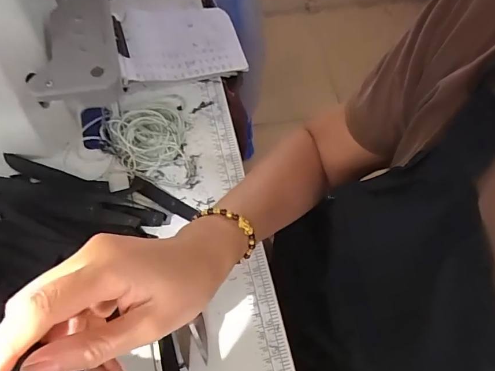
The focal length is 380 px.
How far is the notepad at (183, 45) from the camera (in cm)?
45.0
